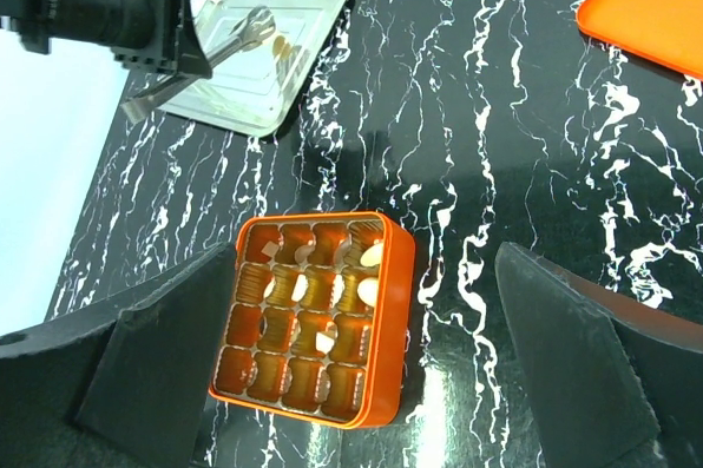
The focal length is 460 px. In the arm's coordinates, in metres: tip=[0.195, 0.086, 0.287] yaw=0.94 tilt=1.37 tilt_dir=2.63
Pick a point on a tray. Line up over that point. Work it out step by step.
Tray: at (664, 6)
Spot straight below the gripper: (544, 355)
Gap right in the picture ≈ 0.159 m
Gap up in the picture ≈ 0.289 m
Picture right, in the arm's axes = (cos(yaw), sin(yaw)) = (cos(0.94), sin(0.94)) = (0.590, 0.808)
Picture up, in the arm's axes = (-sin(yaw), cos(yaw)) = (-0.808, 0.590)
Move = gap right × picture right + gap up × picture up = 0.159 × (0.590, 0.808) + 0.289 × (-0.808, 0.590) = (-0.140, 0.299) m
Target = tip + move = (0.195, 0.086) + (-0.140, 0.299) = (0.055, 0.385) m
Distance to move = √((-0.140)² + 0.299²) = 0.330 m
Lined up already (within 0.02 m)? 0.330 ≥ 0.02, so no
